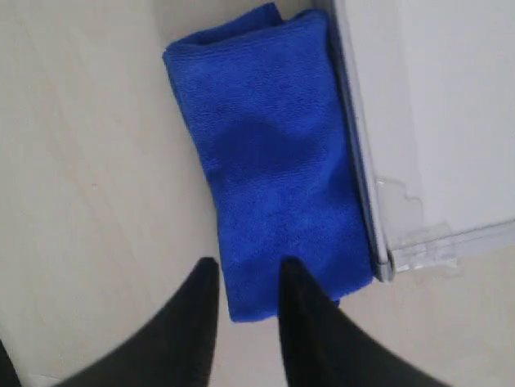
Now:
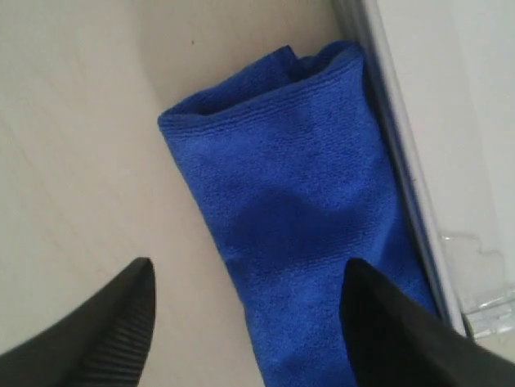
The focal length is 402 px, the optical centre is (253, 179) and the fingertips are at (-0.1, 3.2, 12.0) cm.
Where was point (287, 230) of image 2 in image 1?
[258, 148]
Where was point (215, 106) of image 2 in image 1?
[212, 40]
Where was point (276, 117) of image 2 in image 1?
[259, 51]
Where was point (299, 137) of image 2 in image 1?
[275, 70]
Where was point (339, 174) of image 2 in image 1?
[302, 106]
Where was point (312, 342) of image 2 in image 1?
[268, 248]
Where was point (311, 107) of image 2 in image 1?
[285, 46]
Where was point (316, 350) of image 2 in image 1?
[270, 255]
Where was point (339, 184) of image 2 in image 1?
[302, 115]
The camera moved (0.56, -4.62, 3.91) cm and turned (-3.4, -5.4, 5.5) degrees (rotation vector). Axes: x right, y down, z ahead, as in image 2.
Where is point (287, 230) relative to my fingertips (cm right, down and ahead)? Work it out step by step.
Same point in image 1: (258, 148)
Lens distortion: small
Corrected for the turn = (258, 148) rotated by (3.4, 5.4, -5.5) degrees = (292, 121)
Parallax in y = 121 - 230 = -109 px
Pixels from centre = 121 - 179 = -58 px
Depth = (focal length * move down - pixels from centre * move ahead) / parallax = (402 * (-4.62) - (-58) * 3.91) / (-109) = (-1857.24 - (-226.78)) / (-109) = -1630.46 / (-109) = 15.0 cm
Right of the camera = (x - centre x) * depth / focal length = (287 - 253) * 15.0 / 402 = 1.3 cm
Down from the camera = (y - centre y) * depth / focal length = (230 - 179) * 15.0 / 402 = 1.9 cm
Offset = (right, down, depth) - fingertips = (1.3, 1.9, 15.0) - (-0.1, 3.2, 12.0) = (1.4, -1.3, 3.0) cm
Would closing now pinch that exact spot? no
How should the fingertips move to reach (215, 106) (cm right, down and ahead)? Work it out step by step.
Same point in image 1: (212, 40)
Lens distortion: small
Corrected for the turn = (212, 40) rotated by (3.4, 5.4, -5.5) degrees = (235, 17)
Parallax in y = 17 - 106 = -89 px
Pixels from centre = 17 - 179 = -162 px
Depth = (focal length * move down - pixels from centre * move ahead) / parallax = (402 * (-4.62) - (-162) * 3.91) / (-89) = (-1857.24 - (-633.42)) / (-89) = -1223.82 / (-89) = 13.8 cm
Right of the camera = (x - centre x) * depth / focal length = (215 - 253) * 13.8 / 402 = -1.3 cm
Down from the camera = (y - centre y) * depth / focal length = (106 - 179) * 13.8 / 402 = -2.5 cm
Offset = (right, down, depth) - fingertips = (-1.3, -2.5, 13.8) - (-0.1, 3.2, 12.0) = (-1.2, -5.7, 1.8) cm
Would closing now pinch that exact spot? no
